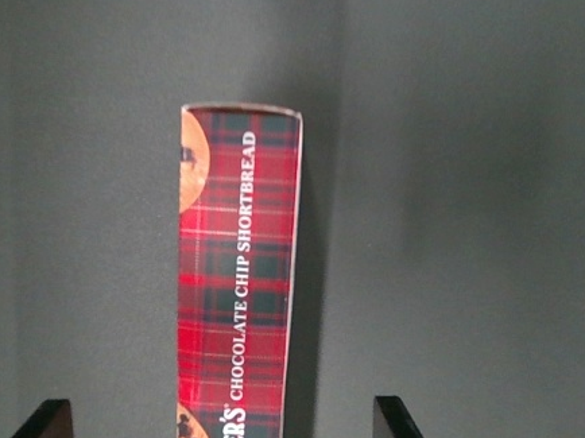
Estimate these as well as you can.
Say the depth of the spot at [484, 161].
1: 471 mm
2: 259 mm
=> 2: 259 mm
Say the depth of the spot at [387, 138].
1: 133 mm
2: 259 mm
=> 2: 259 mm
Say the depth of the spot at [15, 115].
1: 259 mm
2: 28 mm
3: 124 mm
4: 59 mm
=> 1: 259 mm
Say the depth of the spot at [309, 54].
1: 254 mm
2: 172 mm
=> 1: 254 mm
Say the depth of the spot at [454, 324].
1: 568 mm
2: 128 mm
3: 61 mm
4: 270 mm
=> 4: 270 mm
